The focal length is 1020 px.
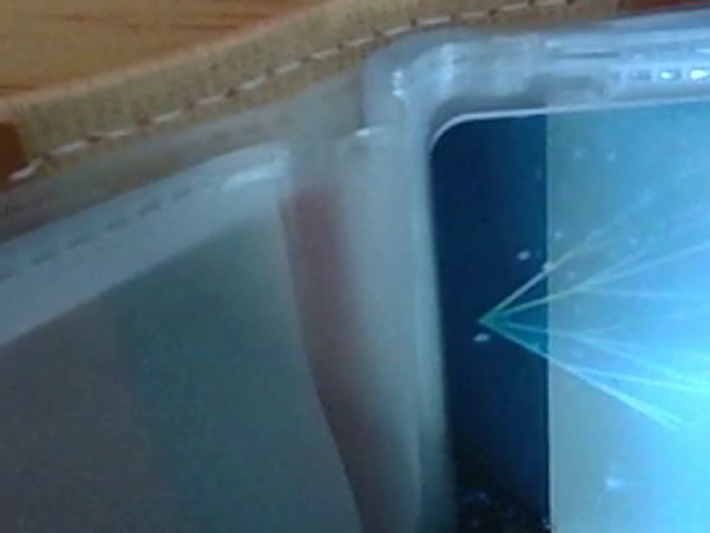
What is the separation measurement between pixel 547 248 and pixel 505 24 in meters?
0.017

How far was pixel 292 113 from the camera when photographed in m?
0.072

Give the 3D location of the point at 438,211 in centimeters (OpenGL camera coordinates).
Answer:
(0.6, 0.4, -7.4)

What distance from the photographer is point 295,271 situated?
0.077m

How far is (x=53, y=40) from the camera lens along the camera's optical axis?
70 millimetres

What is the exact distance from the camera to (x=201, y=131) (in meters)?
0.072

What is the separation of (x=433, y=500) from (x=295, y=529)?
1.2 cm

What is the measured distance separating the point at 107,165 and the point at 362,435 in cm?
3.1

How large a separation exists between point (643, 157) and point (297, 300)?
0.028 meters

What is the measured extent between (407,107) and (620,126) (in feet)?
0.050

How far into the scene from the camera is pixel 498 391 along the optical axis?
83mm

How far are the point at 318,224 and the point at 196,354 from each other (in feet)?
0.042

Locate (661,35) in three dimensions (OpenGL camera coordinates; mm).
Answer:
(22, 16, -69)

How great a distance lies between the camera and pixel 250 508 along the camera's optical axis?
3.35 inches

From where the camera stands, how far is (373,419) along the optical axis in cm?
8.5

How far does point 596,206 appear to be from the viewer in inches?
2.90

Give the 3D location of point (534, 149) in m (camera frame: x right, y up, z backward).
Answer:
(0.013, 0.008, -0.071)

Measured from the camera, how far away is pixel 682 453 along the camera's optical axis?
0.282 feet
